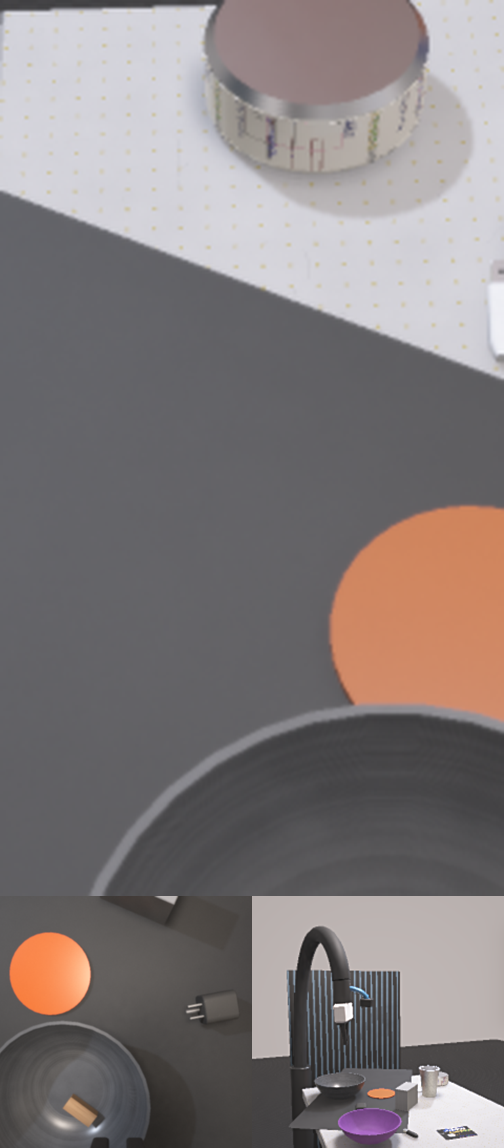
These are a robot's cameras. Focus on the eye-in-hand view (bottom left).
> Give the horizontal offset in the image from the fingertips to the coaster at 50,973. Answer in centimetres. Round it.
8 centimetres to the left, roughly.
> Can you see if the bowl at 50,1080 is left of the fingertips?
Yes
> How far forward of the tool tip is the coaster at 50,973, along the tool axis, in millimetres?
187 millimetres or so.
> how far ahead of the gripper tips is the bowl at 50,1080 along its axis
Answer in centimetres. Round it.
Roughly 18 centimetres.
